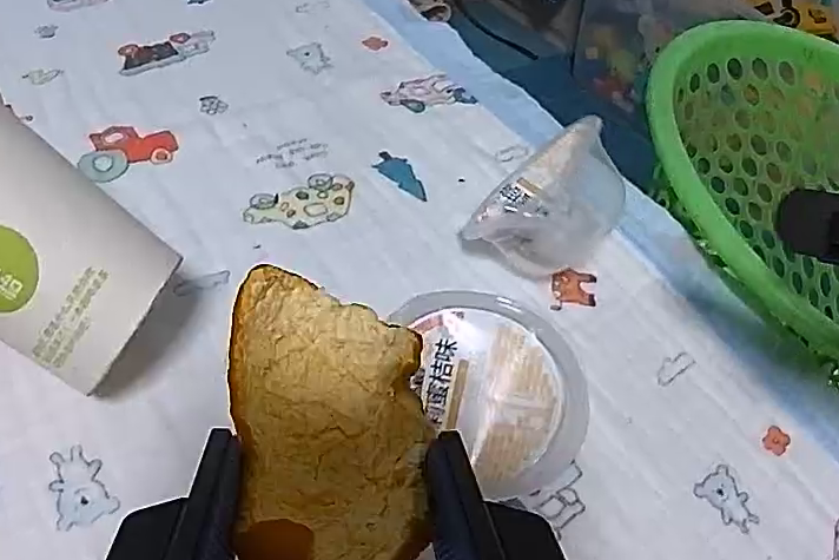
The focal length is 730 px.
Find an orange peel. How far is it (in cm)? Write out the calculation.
Position in the image: (324, 427)
Edge pixels: (239, 440), (435, 434)
Apparent size = sqrt((435 - 239)^2 + (440 - 434)^2) = 196 px
Actual size ≈ 3.5 cm
Depth = focal length * actual size / apparent size = 730 * 3.5 / 196 = 13.0 cm
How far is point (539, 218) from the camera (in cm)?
26.6
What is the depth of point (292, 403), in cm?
12.7
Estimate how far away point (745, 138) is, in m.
0.441
